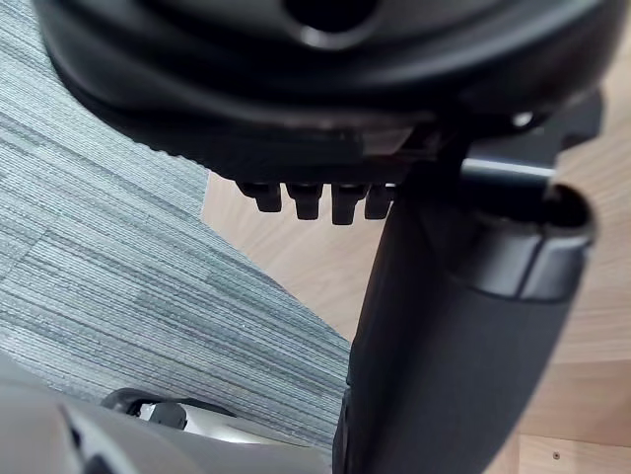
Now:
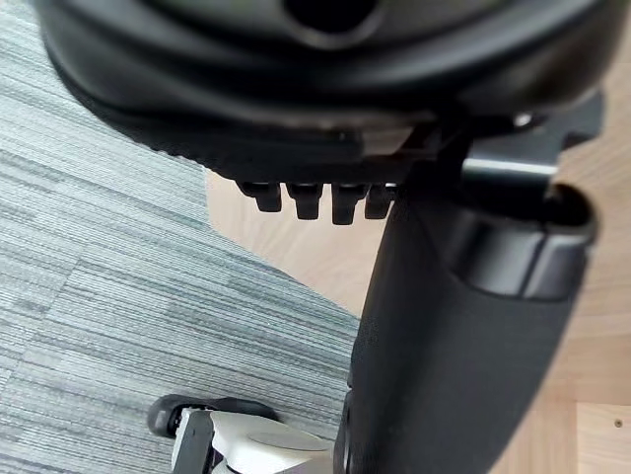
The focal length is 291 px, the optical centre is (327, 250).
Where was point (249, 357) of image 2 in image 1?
[219, 359]
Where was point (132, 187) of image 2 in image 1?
[119, 164]
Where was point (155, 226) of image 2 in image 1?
[137, 209]
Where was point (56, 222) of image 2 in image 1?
[28, 187]
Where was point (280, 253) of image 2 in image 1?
[271, 254]
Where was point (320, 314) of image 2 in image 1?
[296, 323]
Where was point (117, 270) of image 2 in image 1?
[88, 247]
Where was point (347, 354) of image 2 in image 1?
[317, 365]
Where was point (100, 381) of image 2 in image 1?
[49, 365]
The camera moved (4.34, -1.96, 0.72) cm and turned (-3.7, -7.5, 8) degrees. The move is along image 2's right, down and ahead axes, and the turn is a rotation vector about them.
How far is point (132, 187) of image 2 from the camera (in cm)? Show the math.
In image 1: (119, 164)
Lens distortion: small
Without the rotation = (119, 164) rotated by (3.7, 7.5, -8) degrees = (159, 177)
Parallax in x = 159 − 132 = 27 px
Pixels from centre = 159 − 327 = -168 px
Depth = (focal length × move right − pixels from centre × move ahead) / parallax = (291 × 4.34 − (-168) × 0.72) / 27 = (1262.94 − (-120.96)) / 27 = 1383.9 / 27 = 51.3 cm
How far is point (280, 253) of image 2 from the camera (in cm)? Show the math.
In image 1: (271, 254)
Lens distortion: small
Without the rotation = (271, 254) rotated by (3.7, 7.5, -8) degrees = (309, 240)
Parallax in x = 309 − 280 = 29 px
Pixels from centre = 309 − 327 = -18 px
Depth = (focal length × move right − pixels from centre × move ahead) / parallax = (291 × 4.34 − (-18) × 0.72) / 29 = (1262.94 − (-12.96)) / 29 = 1275.9 / 29 = 44.0 cm
